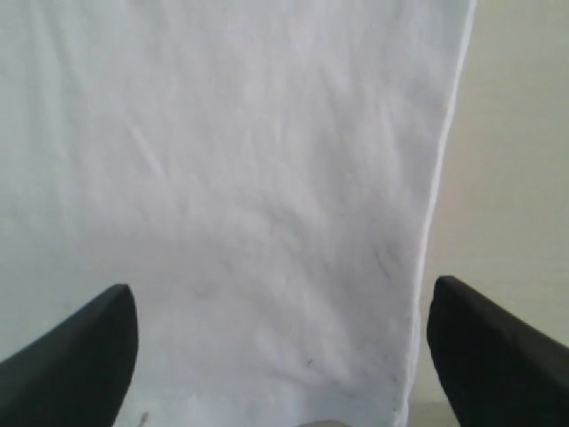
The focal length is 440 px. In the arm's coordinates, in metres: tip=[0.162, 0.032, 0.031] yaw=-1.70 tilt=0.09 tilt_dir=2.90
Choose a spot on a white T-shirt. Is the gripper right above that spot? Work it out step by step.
White T-shirt: at (222, 177)
Where the gripper would land: (287, 240)
Error right in the picture ≈ -0.022 m
Error up in the picture ≈ 0.024 m
Picture right, in the arm's axes = (cos(yaw), sin(yaw)) = (cos(-1.70), sin(-1.70)) = (-0.129, -0.992)
Picture up, in the arm's axes = (-sin(yaw), cos(yaw)) = (0.992, -0.129)
Move = error right × picture right + error up × picture up = -0.022 × (-0.129, -0.992) + 0.024 × (0.992, -0.129) = (0.027, 0.019) m
New position = tip + move = (0.162, 0.032) + (0.027, 0.019) = (0.189, 0.051) m
Length of the move = √(0.027² + 0.019²) = 0.033 m
Lined up (within 0.02 m)? 0.033 ≥ 0.02, so no
